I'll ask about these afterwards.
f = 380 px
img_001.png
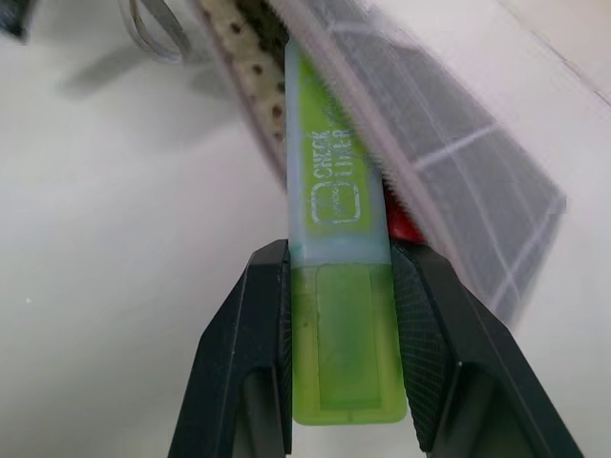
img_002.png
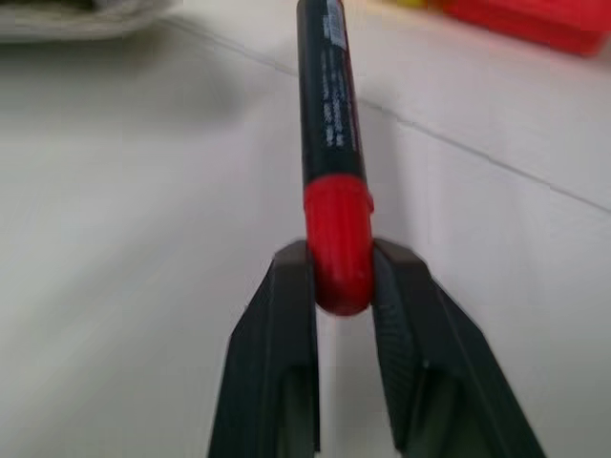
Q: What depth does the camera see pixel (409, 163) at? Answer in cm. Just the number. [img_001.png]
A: 9.2
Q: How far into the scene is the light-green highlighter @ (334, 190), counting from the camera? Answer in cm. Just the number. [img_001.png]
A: 9.2
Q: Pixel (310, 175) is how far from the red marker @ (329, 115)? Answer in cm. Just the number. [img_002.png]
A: 2.1
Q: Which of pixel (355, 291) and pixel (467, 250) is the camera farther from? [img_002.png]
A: pixel (467, 250)
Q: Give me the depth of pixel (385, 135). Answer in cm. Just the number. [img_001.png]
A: 9.3
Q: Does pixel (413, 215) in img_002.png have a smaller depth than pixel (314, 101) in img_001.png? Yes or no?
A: no
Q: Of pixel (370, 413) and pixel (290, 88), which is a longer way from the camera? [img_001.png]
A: pixel (290, 88)
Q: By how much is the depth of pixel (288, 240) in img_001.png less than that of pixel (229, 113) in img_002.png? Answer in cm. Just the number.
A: 10.0
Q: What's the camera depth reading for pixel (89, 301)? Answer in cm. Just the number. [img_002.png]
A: 11.6
